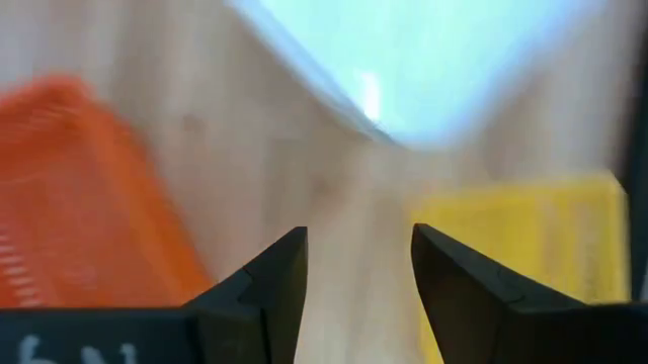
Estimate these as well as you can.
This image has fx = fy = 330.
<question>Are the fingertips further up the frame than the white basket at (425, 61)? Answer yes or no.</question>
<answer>No.</answer>
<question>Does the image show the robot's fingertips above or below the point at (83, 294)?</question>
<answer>In the image, the robot's fingertips are above the point at (83, 294).</answer>
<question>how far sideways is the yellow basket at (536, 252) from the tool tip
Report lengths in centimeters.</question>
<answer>It comes to 14.7 centimeters to the right.</answer>
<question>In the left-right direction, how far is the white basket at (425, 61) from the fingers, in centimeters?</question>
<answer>Should be 5.9 centimeters to the right.</answer>
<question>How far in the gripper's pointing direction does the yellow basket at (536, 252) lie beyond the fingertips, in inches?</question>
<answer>Something like 4.5 inches.</answer>
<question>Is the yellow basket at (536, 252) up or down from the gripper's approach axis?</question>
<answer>You'd move down.</answer>
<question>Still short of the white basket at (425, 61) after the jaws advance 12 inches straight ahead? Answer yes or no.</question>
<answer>No</answer>
